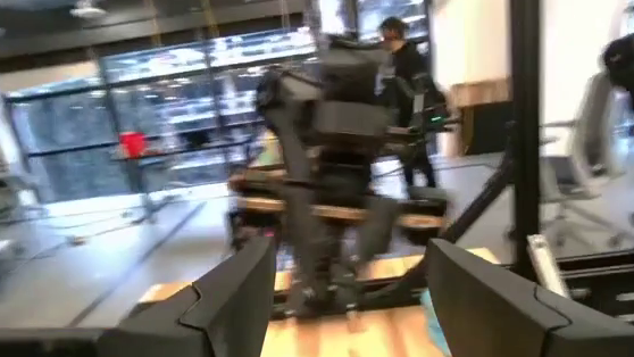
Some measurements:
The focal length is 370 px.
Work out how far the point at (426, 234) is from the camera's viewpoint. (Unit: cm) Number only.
32.0
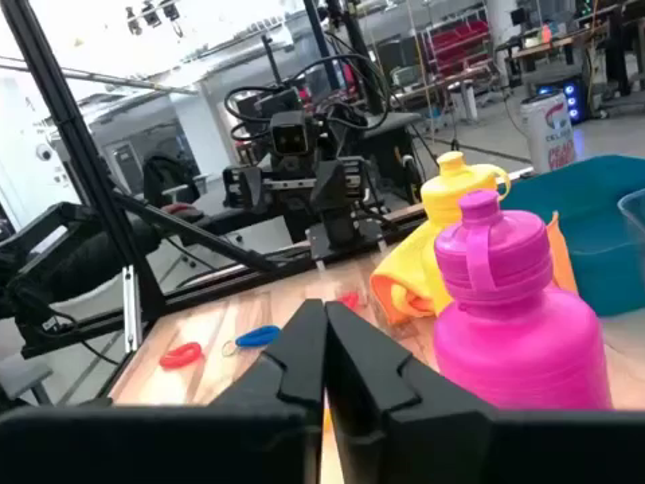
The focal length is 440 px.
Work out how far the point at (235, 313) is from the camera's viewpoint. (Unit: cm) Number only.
67.7
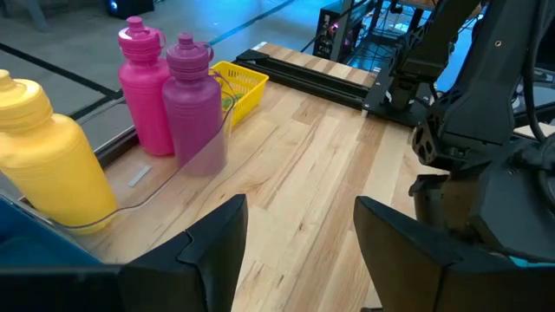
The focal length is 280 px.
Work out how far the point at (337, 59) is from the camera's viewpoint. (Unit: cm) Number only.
198.2
